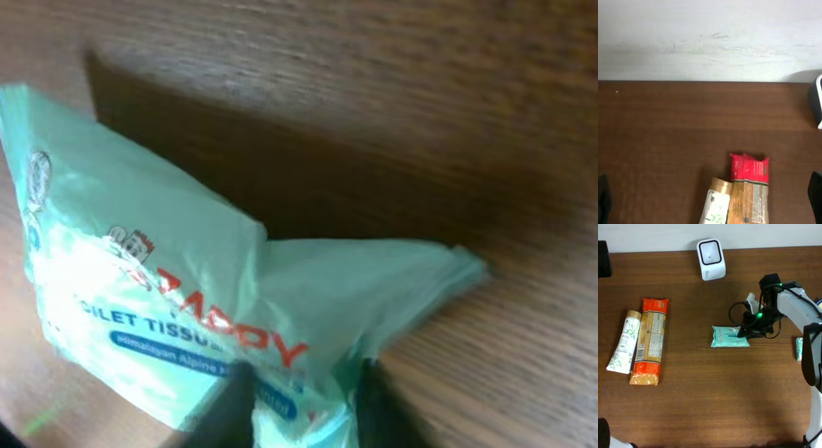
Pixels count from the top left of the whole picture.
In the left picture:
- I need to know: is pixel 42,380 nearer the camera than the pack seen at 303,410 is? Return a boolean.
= False
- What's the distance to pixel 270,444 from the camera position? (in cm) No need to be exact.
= 9
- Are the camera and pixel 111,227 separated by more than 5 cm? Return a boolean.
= True
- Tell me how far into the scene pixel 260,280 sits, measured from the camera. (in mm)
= 88
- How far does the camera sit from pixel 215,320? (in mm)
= 88
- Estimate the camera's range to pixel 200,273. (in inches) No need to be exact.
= 4
